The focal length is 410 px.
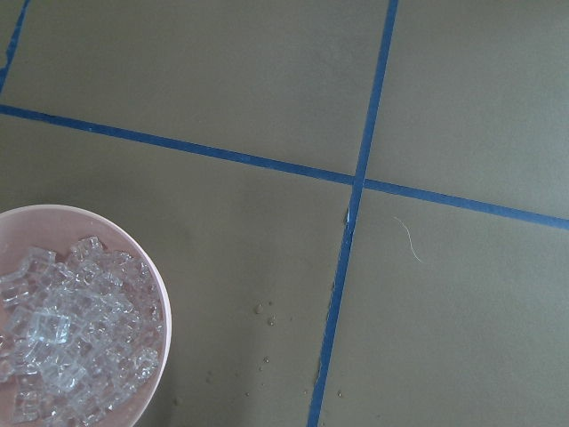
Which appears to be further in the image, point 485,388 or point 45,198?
point 45,198

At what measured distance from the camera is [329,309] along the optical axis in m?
0.41

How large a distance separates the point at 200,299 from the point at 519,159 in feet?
1.18

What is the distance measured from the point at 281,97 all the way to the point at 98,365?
0.31 m

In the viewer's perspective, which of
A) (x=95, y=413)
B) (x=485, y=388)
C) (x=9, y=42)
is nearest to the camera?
(x=95, y=413)

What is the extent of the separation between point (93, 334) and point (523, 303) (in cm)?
40.6

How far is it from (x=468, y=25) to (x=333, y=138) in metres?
0.20

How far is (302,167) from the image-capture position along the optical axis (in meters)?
0.43

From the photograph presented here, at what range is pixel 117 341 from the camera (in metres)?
0.36

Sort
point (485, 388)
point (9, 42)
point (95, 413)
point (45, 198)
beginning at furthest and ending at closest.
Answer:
point (9, 42) → point (45, 198) → point (485, 388) → point (95, 413)

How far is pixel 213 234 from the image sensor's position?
42.0 centimetres

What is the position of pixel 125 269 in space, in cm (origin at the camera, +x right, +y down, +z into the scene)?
(-14.8, 5.3, 38.1)

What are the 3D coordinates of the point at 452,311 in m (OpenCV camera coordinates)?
(0.165, 0.099, 0.408)

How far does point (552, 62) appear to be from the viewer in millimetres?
447

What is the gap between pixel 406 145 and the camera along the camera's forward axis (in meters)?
0.43

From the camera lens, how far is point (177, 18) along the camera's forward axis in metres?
0.46

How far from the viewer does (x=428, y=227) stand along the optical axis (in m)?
0.42

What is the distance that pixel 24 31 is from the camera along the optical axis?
45.5 centimetres

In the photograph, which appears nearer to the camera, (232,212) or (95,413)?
(95,413)

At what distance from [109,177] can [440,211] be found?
1.131 ft

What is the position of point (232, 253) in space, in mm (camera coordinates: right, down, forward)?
(-54, 42, 417)

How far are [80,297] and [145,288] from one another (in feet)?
0.18

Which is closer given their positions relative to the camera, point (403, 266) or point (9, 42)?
point (403, 266)
